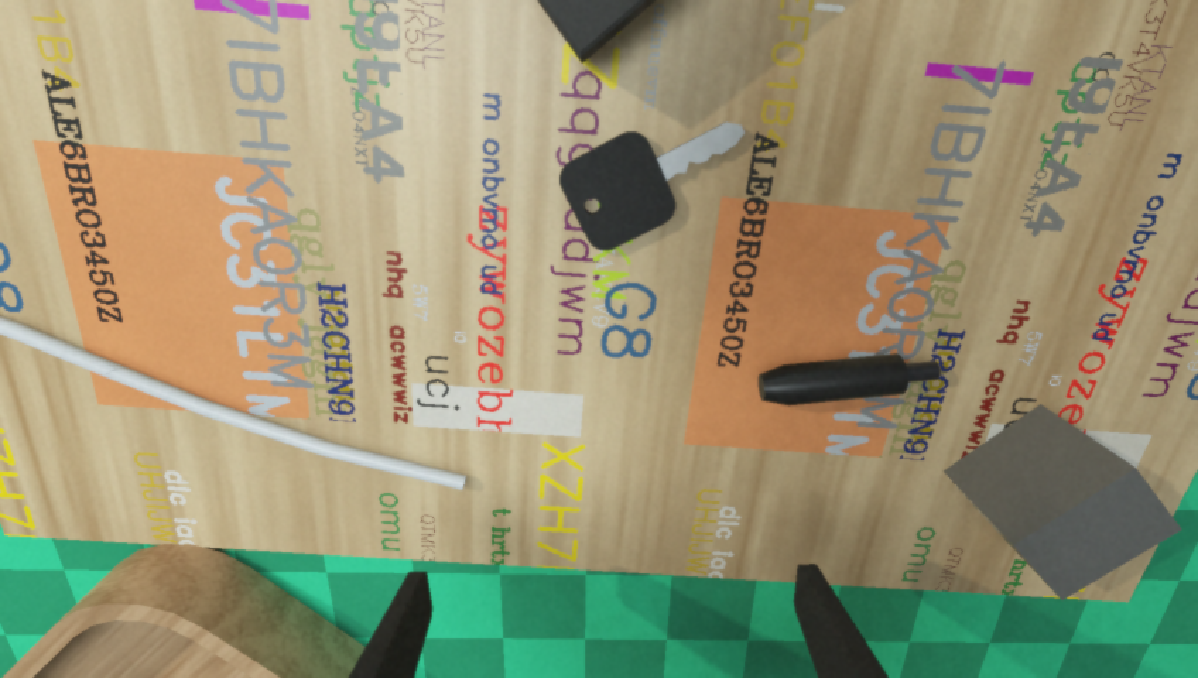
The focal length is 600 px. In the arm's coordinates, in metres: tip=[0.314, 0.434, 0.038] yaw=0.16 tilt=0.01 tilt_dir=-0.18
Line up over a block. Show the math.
Block: pixel (1061, 500)
Going straight down, the gripper lands at: (608, 488)
Offset right in the picture ≈ 0.117 m
Offset up in the picture ≈ 0.015 m
Picture right, in the arm's axes = (cos(yaw), sin(yaw)) = (cos(0.16), sin(0.16)) = (0.987, 0.159)
Picture up, in the arm's axes = (-sin(yaw), cos(yaw)) = (-0.159, 0.987)
Move = offset right · picture right + offset up · picture up = 0.117 · (0.987, 0.159) + 0.015 · (-0.159, 0.987) = (0.113, 0.033) m
Goal = tip + move = (0.314, 0.434) + (0.113, 0.033) = (0.427, 0.467) m
Length of the move = √(0.113² + 0.033²) = 0.118 m
Lined up already (within 0.02 m)? 0.118 ≥ 0.02, so no
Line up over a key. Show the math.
Key: pixel (633, 182)
Going straight down, the gripper lands at: (608, 488)
Offset right in the picture ≈ 0.008 m
Offset up in the picture ≈ 0.094 m
Picture right, in the arm's axes = (cos(yaw), sin(yaw)) = (cos(0.16), sin(0.16)) = (0.987, 0.159)
Picture up, in the arm's axes = (-sin(yaw), cos(yaw)) = (-0.159, 0.987)
Move = offset right · picture right + offset up · picture up = 0.008 · (0.987, 0.159) + 0.094 · (-0.159, 0.987) = (-0.007, 0.094) m
Goal = tip + move = (0.314, 0.434) + (-0.007, 0.094) = (0.307, 0.528) m
Length of the move = √((-0.007)² + 0.094²) = 0.094 m
Lined up already (within 0.02 m)? 0.094 ≥ 0.02, so no
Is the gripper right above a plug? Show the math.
Plug: pixel (844, 379)
Going straight down, the gripper lands at: (608, 488)
Offset right in the picture ≈ 0.065 m
Offset up in the picture ≈ 0.041 m
Picture right, in the arm's axes = (cos(yaw), sin(yaw)) = (cos(0.16), sin(0.16)) = (0.987, 0.159)
Picture up, in the arm's axes = (-sin(yaw), cos(yaw)) = (-0.159, 0.987)
Move = offset right · picture right + offset up · picture up = 0.065 · (0.987, 0.159) + 0.041 · (-0.159, 0.987) = (0.058, 0.051) m
Goal = tip + move = (0.314, 0.434) + (0.058, 0.051) = (0.372, 0.485) m
Length of the move = √(0.058² + 0.051²) = 0.077 m
Lined up (within 0.02 m)? 0.077 ≥ 0.02, so no
